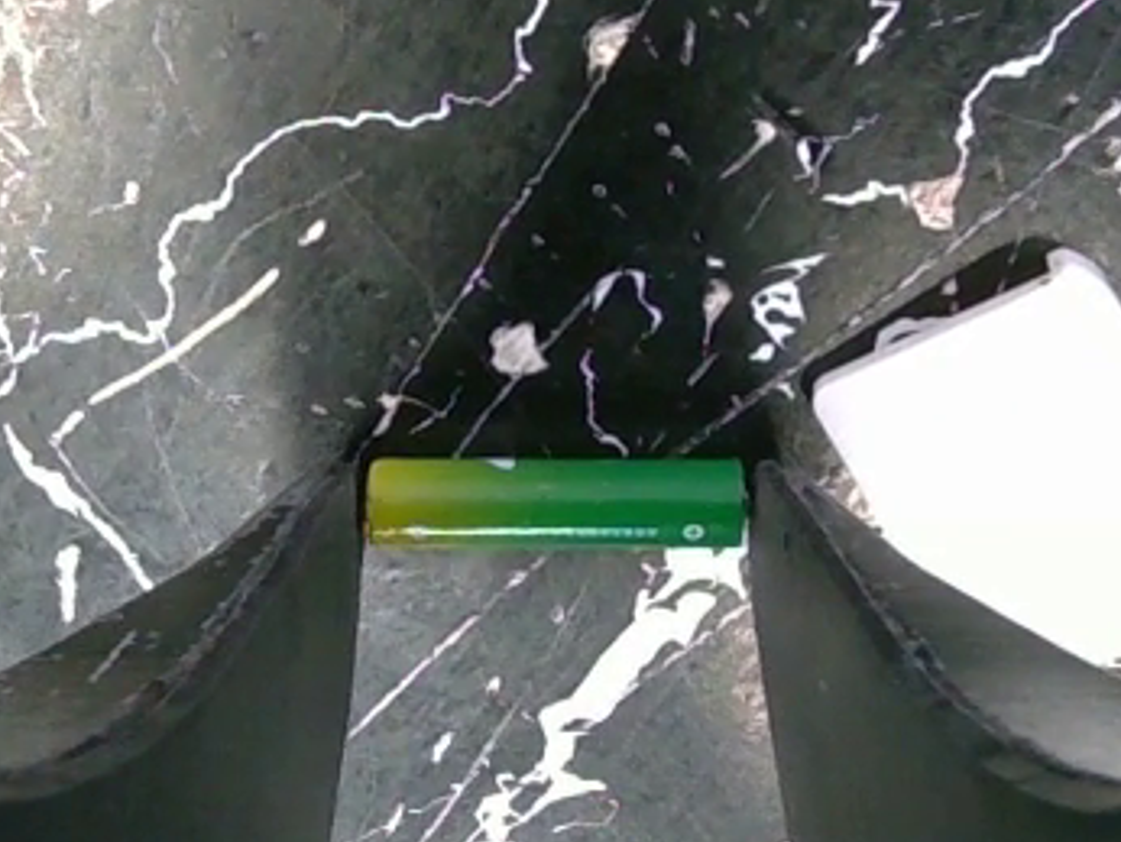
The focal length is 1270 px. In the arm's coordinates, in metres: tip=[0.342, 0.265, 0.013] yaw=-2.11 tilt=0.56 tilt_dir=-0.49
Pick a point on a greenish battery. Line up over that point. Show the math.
Greenish battery: pixel (555, 497)
Where the gripper would land: (561, 496)
Error right in the image: about 0.000 m
Error up in the image: about 0.002 m
Image right, in the arm's axes = (cos(yaw), sin(yaw)) = (cos(-2.11), sin(-2.11)) = (-0.513, -0.858)
Image up, in the arm's axes = (-sin(yaw), cos(yaw)) = (0.858, -0.513)
Move = error right * image right + error up * image up = 0.000 * (-0.513, -0.858) + 0.002 * (0.858, -0.513) = (0.002, -0.001) m
New position = tip + move = (0.342, 0.265) + (0.002, -0.001) = (0.344, 0.264) m
Length of the move = sqrt(0.002^2 + (-0.001)^2) = 0.002 m
Already lined up (within 0.02 m)? 0.002 < 0.02, so yes
